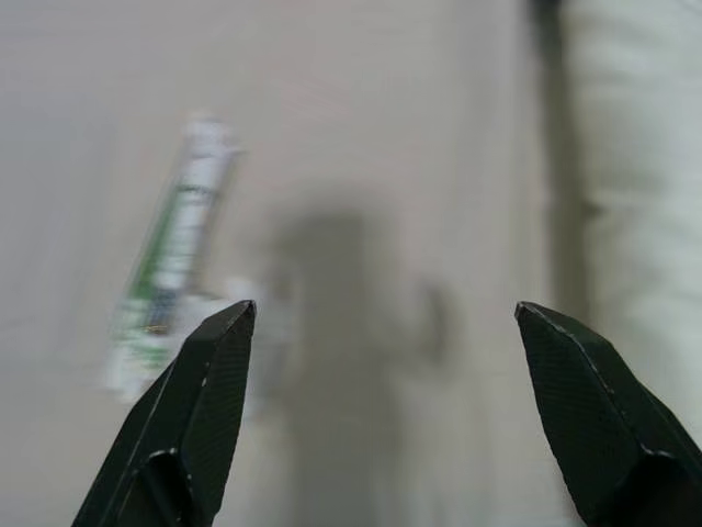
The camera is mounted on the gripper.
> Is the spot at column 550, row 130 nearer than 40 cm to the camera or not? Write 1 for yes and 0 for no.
1
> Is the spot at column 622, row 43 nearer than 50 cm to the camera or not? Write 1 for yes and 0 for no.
1
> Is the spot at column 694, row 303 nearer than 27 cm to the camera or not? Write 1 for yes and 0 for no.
1
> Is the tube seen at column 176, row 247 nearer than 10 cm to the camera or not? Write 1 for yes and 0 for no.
0
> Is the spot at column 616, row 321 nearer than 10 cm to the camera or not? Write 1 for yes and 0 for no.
0
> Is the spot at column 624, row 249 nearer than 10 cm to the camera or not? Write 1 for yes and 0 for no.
0
